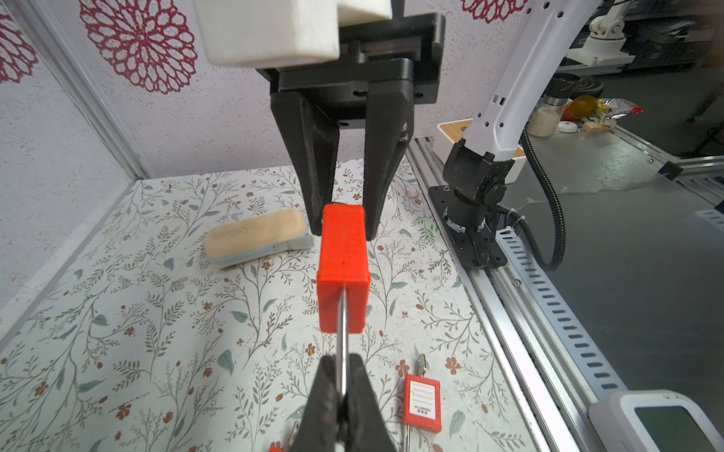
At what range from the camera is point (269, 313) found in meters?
0.387

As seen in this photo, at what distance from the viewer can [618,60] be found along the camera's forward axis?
3.007 feet

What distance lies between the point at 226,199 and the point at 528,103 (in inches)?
22.47

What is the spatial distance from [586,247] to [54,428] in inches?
31.35

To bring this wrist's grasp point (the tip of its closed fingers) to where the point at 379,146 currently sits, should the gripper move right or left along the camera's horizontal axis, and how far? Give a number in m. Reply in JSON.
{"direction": "right", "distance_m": 0.021}

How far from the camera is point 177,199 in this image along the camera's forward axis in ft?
1.953

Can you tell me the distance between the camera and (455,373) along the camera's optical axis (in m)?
0.316

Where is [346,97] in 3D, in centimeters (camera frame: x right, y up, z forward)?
(0.3, 6.6, 14.1)

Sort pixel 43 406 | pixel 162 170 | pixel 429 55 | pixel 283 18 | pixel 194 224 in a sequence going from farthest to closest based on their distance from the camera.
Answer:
pixel 162 170 > pixel 194 224 > pixel 43 406 > pixel 429 55 > pixel 283 18

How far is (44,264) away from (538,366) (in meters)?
0.842

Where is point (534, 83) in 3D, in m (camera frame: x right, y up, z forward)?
(0.234, 0.157, 0.302)

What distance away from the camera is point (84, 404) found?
0.321 metres

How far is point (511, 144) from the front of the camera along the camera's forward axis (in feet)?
1.112

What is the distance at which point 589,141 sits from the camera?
0.637 meters

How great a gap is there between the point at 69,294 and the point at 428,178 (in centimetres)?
71.5

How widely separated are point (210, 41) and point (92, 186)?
2.461 feet

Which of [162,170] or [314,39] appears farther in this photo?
[162,170]

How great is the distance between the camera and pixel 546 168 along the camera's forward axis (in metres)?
0.579

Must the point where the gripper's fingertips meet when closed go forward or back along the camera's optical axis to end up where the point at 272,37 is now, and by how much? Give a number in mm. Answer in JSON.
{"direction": "back", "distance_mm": 26}

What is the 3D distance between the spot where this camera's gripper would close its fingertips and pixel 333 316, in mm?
19

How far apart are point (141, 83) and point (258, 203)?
375 mm

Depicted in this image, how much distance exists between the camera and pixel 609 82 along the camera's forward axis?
97.1cm

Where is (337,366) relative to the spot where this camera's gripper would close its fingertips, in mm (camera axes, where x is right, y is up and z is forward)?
(0, 9, -14)

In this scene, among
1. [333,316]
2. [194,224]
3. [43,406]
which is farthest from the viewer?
[194,224]

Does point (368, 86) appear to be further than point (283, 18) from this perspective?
Yes

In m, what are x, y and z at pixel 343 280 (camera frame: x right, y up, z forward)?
(0.001, -0.020, 0.094)

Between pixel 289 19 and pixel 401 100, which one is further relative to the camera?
pixel 401 100
